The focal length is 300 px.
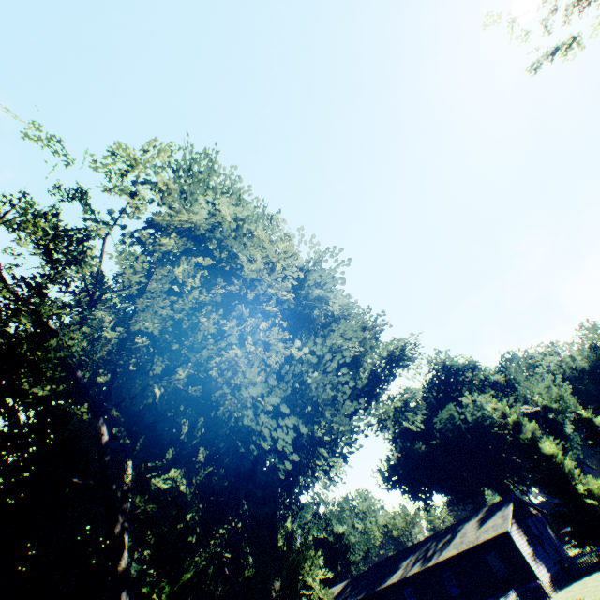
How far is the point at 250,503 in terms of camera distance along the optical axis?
23.0 metres

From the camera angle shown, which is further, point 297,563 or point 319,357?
point 319,357

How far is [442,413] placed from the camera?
43.0 metres

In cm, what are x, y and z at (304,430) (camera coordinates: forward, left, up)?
(1290, -18, -562)

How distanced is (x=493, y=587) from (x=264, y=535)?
21.3 metres

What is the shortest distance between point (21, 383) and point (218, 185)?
19.3 metres

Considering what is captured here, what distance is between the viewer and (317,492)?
19.8 meters

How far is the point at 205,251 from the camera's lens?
2333cm

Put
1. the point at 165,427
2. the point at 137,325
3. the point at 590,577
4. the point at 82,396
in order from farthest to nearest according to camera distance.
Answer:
the point at 590,577 → the point at 165,427 → the point at 82,396 → the point at 137,325

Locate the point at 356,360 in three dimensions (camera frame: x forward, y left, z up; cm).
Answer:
(3341, -632, -673)

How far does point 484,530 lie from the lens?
2772 centimetres

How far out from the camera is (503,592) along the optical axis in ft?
83.0

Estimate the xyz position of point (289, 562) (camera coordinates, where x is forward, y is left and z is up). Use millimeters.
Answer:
(17578, 632, -15408)

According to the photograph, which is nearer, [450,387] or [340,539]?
[450,387]

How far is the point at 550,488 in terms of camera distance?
31.5 meters

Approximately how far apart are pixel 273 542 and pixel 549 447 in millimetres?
31249

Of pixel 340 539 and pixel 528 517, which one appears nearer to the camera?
pixel 528 517

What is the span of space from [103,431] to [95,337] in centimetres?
334

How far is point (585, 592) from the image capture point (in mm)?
20938

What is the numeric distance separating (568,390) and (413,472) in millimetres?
24001

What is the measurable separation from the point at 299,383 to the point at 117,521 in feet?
39.7

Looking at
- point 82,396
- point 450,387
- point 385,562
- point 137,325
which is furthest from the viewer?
point 450,387

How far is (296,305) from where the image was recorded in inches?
1061
